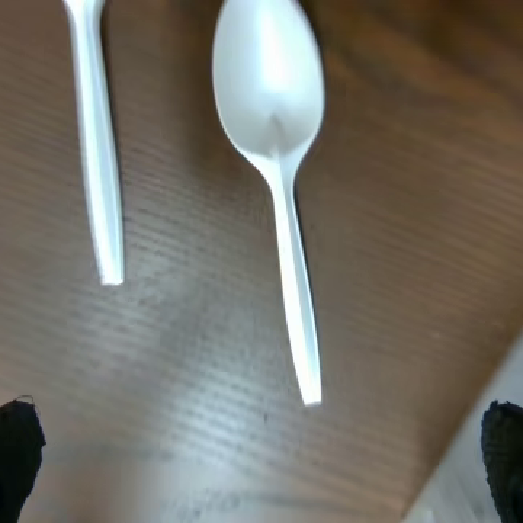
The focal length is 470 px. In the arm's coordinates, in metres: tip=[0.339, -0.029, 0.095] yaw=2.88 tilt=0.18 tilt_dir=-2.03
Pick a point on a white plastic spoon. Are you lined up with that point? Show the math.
White plastic spoon: pixel (268, 55)
Spot straight below the gripper: (245, 273)
Offset right in the image ~ 0.007 m
Offset up in the image ~ 0.083 m
Image right, in the arm's axes = (cos(yaw), sin(yaw)) = (cos(2.88), sin(2.88)) = (-0.966, 0.259)
Image up, in the arm's axes = (-sin(yaw), cos(yaw)) = (-0.259, -0.966)
Move = offset right * image right + offset up * image up = 0.007 * (-0.966, 0.259) + 0.083 * (-0.259, -0.966) = (-0.028, -0.078) m
Target = tip + move = (0.339, -0.029) + (-0.028, -0.078) = (0.311, -0.107) m
Length of the move = sqrt((-0.028)**2 + (-0.078)**2) = 0.083 m
Lined up (within 0.02 m)? 0.083 >= 0.02, so no
